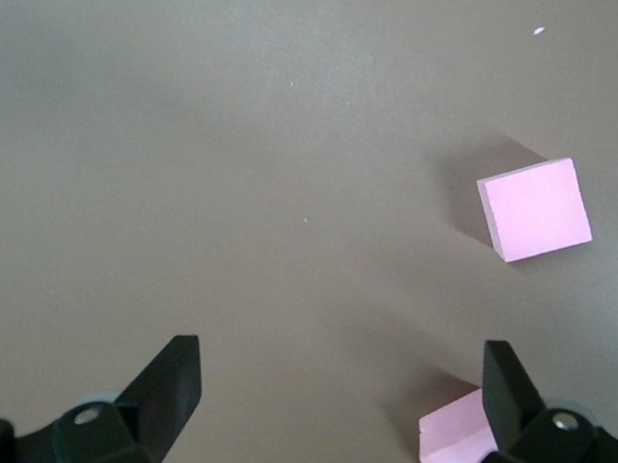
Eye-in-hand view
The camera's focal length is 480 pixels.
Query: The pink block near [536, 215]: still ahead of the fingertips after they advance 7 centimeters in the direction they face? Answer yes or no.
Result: Yes.
